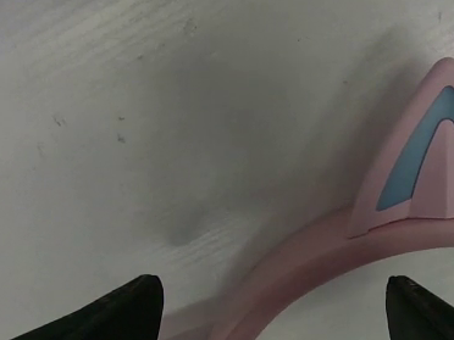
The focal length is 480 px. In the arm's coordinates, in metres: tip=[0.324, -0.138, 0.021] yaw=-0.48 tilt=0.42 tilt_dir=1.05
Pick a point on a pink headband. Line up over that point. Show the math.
Pink headband: at (449, 183)
Going straight down, the gripper lands at: (272, 285)
Error right in the picture ≈ 0.047 m
Error up in the picture ≈ 0.038 m
Picture right, in the arm's axes = (cos(yaw), sin(yaw)) = (cos(-0.48), sin(-0.48)) = (0.887, -0.462)
Picture up, in the arm's axes = (-sin(yaw), cos(yaw)) = (0.462, 0.887)
Move = error right × picture right + error up × picture up = 0.047 × (0.887, -0.462) + 0.038 × (0.462, 0.887) = (0.059, 0.012) m
New position = tip + move = (0.324, -0.138) + (0.059, 0.012) = (0.383, -0.126) m
Length of the move = √(0.059² + 0.012²) = 0.060 m
Lined up before the move (within 0.02 m)? 0.060 ≥ 0.02, so no
